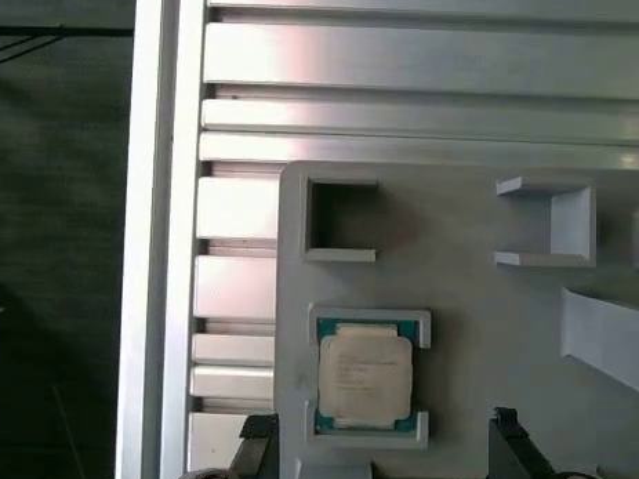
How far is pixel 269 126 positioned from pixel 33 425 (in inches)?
44.89

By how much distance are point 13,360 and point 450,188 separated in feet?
3.848

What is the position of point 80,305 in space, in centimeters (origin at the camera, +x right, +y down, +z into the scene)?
(-49.1, 13.6, 116.3)

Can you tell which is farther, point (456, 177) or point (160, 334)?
point (160, 334)

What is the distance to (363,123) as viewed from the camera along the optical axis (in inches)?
10.85

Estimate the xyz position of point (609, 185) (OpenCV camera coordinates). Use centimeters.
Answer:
(14.3, -2.7, 26.1)

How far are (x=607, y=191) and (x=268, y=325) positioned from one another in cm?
18.2

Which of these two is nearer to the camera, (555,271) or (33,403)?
(555,271)

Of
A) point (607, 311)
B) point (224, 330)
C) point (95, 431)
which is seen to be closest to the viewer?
point (607, 311)

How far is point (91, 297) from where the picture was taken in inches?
45.73

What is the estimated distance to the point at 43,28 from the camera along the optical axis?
1.023 m

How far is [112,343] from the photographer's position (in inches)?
45.64

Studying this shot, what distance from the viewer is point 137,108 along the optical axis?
282mm

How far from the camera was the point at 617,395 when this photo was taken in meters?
0.263

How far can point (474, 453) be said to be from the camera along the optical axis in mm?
267

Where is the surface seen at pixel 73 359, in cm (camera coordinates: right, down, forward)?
(-50.4, 24.6, 116.4)

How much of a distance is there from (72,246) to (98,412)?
34.5 centimetres

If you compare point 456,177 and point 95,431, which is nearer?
point 456,177

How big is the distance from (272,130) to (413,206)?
82 mm

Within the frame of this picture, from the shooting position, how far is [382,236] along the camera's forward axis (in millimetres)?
268

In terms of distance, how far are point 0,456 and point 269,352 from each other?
116.0 cm

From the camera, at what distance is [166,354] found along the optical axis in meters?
0.284

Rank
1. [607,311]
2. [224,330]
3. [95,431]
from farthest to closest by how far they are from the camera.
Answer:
[95,431] > [224,330] > [607,311]
